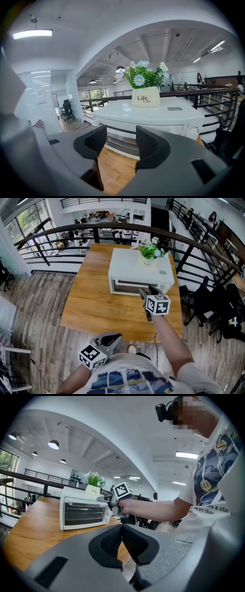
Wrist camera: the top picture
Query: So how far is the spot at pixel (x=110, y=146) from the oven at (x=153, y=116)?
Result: 31.9 centimetres
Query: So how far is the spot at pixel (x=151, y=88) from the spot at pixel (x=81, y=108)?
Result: 308.7 centimetres
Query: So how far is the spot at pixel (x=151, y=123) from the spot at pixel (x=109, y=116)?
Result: 14.6 centimetres
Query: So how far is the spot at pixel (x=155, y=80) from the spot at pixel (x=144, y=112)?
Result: 13.4 centimetres
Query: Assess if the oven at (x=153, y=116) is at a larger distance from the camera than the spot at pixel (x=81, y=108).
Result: no
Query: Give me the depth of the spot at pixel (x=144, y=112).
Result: 18.5 centimetres
